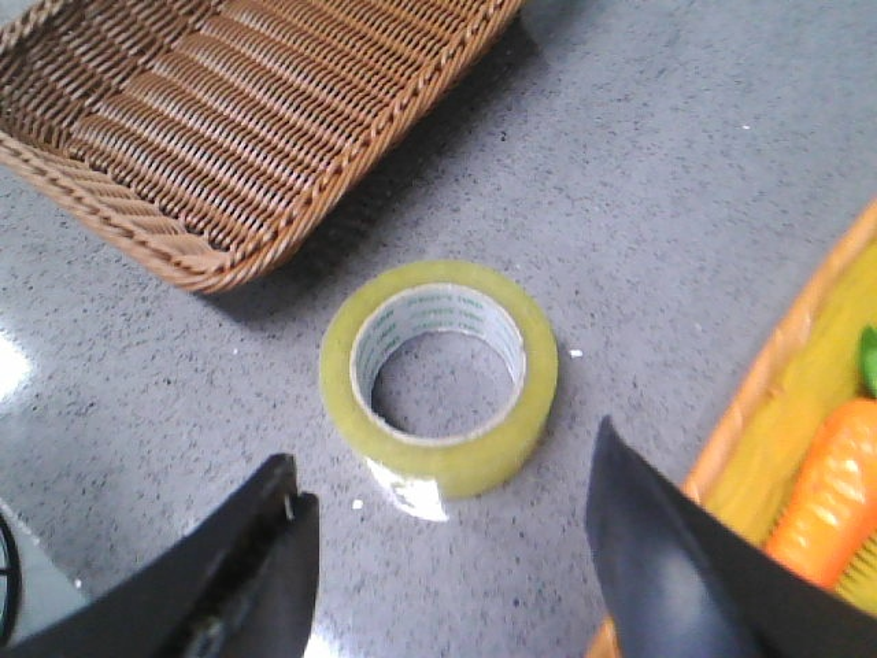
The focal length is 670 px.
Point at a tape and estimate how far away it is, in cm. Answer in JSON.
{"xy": [433, 295], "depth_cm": 33.6}
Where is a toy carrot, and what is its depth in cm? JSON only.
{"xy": [829, 517], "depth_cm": 27.9}
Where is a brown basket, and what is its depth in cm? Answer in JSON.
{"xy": [199, 129], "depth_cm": 43.0}
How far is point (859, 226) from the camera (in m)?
0.310
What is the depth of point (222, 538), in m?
0.085
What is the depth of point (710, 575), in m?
0.073
